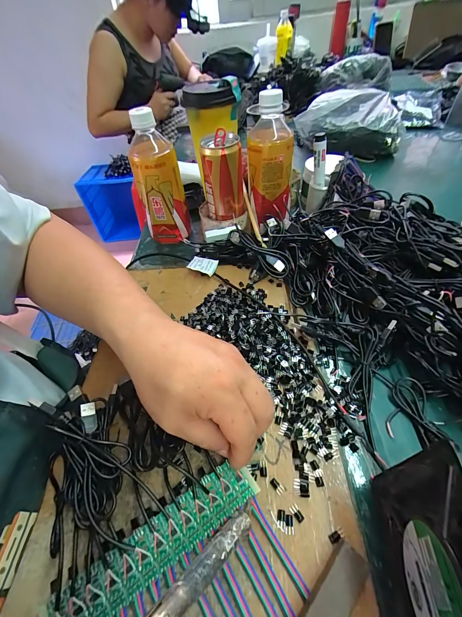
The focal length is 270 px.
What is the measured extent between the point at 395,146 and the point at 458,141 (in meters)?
0.215

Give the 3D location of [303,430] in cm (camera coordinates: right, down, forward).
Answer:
(6.6, 11.1, 24.3)

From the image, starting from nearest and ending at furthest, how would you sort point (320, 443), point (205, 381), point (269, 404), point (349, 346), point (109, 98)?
point (205, 381) < point (269, 404) < point (320, 443) < point (349, 346) < point (109, 98)

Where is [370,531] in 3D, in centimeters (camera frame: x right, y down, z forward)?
(10.4, 16.7, 20.0)

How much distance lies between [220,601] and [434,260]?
0.361 meters

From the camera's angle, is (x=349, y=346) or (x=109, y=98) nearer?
(x=349, y=346)

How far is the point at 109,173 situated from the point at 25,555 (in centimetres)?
176.9

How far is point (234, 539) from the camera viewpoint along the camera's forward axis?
157 millimetres

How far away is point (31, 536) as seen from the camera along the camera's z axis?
0.212 m

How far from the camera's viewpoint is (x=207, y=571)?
0.141m

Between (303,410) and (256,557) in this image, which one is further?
(303,410)

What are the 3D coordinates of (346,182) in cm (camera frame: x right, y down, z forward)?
(17.5, -19.2, 40.6)

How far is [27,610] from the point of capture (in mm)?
187

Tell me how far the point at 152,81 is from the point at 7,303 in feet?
3.742

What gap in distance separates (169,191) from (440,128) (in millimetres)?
768

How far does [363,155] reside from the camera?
62.1 cm

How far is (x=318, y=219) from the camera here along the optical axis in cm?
40.1

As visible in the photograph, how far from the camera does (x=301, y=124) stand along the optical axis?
2.055ft

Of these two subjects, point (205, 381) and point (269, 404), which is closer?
point (205, 381)

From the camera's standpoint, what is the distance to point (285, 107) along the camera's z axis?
0.815m

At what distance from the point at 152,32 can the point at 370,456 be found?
4.538 feet

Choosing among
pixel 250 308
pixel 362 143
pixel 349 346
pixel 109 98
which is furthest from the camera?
pixel 109 98

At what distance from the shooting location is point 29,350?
33.4 cm
